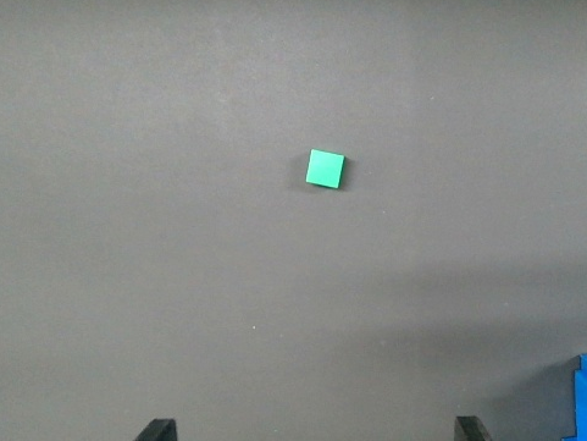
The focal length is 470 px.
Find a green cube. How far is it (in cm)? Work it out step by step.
Location: (326, 166)
Edge pixels: (322, 184), (328, 152)
Apparent size = sqrt((328 - 322)**2 + (184 - 152)**2) = 33 px
Actual size ~ 3.5 cm
Depth = focal length * actual size / apparent size = 470 * 3.5 / 33 = 49.8 cm
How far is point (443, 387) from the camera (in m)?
0.597
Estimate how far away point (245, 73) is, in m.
0.517
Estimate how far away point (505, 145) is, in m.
0.530
